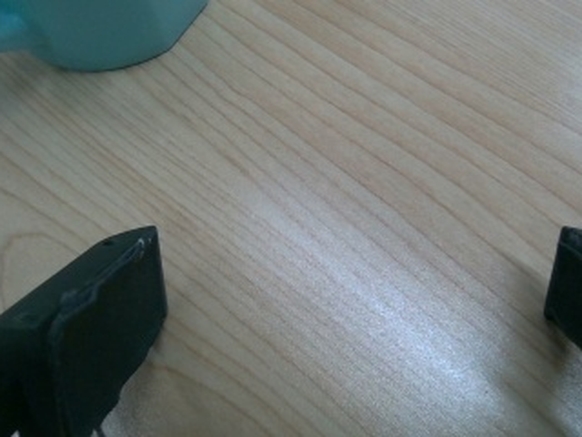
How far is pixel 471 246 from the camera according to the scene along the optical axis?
101 mm

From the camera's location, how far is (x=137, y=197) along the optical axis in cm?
11.5

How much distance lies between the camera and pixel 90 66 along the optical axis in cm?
13.6

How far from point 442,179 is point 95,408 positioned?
0.097 metres

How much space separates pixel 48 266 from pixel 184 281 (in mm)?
37

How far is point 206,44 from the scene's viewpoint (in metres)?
0.142

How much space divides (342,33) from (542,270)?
0.334ft

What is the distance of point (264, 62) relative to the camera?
13.6cm

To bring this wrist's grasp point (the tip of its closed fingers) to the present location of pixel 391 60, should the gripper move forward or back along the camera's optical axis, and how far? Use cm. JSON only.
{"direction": "forward", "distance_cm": 2.1}

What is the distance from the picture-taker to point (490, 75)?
12.7cm

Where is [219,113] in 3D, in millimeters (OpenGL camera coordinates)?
(-22, 33, -127)

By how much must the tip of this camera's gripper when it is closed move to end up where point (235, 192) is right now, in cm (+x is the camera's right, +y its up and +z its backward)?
(-3.3, 1.4, -0.2)

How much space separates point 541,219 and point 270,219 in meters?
0.074

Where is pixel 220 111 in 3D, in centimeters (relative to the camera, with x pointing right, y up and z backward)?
(-2.2, 3.4, -12.7)

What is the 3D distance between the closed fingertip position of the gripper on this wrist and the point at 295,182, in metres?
0.023

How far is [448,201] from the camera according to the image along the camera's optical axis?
0.353 ft

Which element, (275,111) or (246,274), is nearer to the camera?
(246,274)

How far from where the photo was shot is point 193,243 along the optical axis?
0.353ft

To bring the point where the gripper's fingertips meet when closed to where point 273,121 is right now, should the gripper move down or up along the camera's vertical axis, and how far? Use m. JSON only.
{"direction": "up", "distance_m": 0.037}

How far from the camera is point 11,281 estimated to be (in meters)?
0.106

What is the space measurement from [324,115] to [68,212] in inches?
3.13

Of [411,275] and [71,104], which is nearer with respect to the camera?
[411,275]

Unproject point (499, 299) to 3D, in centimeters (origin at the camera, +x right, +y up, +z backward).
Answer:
(5.2, -2.0, -9.5)

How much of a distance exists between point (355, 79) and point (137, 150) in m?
0.073

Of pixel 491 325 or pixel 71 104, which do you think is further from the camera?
pixel 71 104
